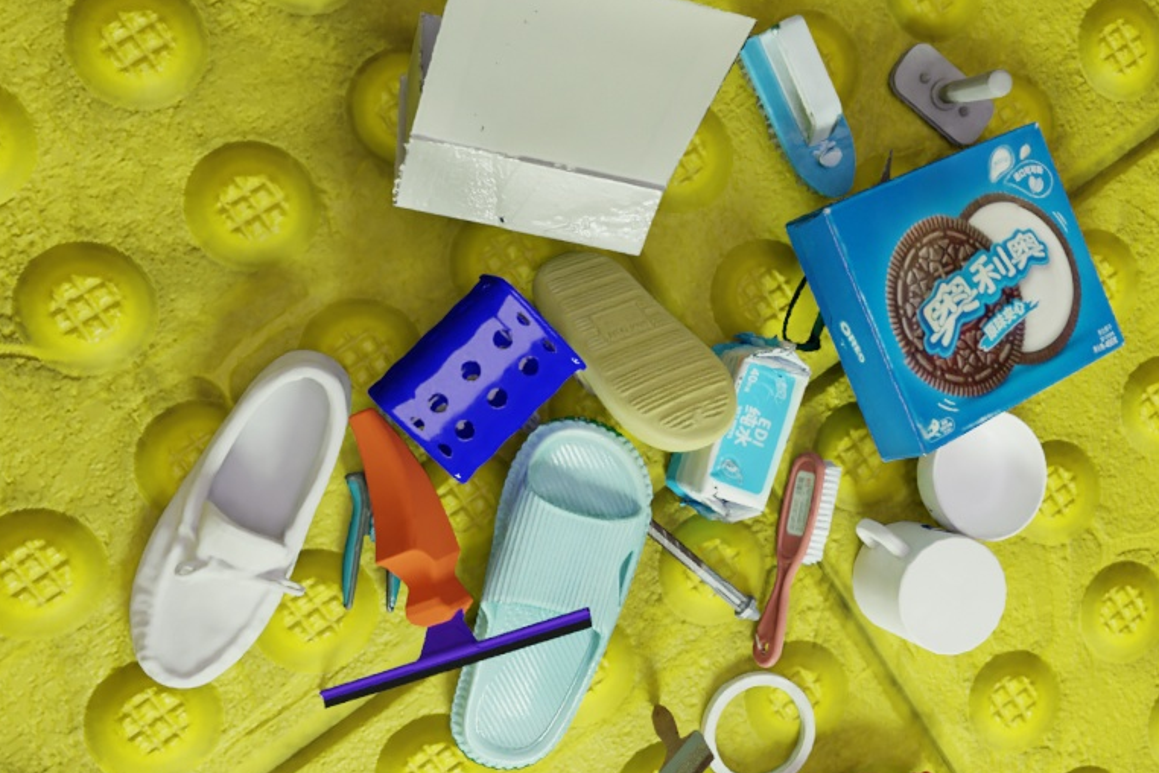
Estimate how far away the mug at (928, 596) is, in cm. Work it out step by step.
Endpoints: (851, 587), (1007, 587)
Physical span ≈ 12.2 cm
Apparent span = 1007 - 851 = 156 px
Focal length ≈ 1400 px
Distance from the camera = focal length · physical span / apparent span = 1400 · 12.2 / 156 = 109.5 cm
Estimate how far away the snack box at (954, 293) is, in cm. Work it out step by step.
Endpoints: (834, 344), (1085, 241)
Physical span ≈ 20.9 cm
Apparent span = √((1085 - 834)² + (344 - 241)²) = 271 px
Distance from the camera = focal length · physical span / apparent span = 1400 · 20.9 / 271 = 108.0 cm
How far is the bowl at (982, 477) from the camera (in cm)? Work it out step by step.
Endpoints: (930, 513), (1043, 449)
Physical span ≈ 10.5 cm
Apparent span = √((1043 - 930)² + (513 - 449)²) = 130 px
Distance from the camera = focal length · physical span / apparent span = 1400 · 10.5 / 130 = 113.1 cm
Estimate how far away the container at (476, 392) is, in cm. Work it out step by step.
Endpoints: (412, 441), (541, 314)
Physical span ≈ 12.1 cm
Apparent span = √((541 - 412)² + (441 - 314)²) = 181 px
Distance from the camera = focal length · physical span / apparent span = 1400 · 12.1 / 181 = 93.6 cm
